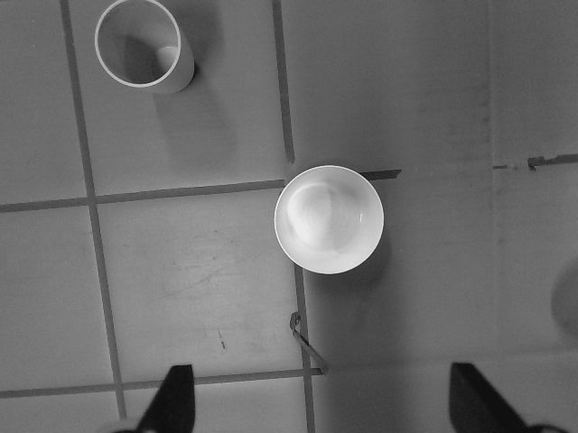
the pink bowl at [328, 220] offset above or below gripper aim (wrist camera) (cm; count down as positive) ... -2
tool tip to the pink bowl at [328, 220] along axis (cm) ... 34
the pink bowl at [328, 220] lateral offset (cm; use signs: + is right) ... 3
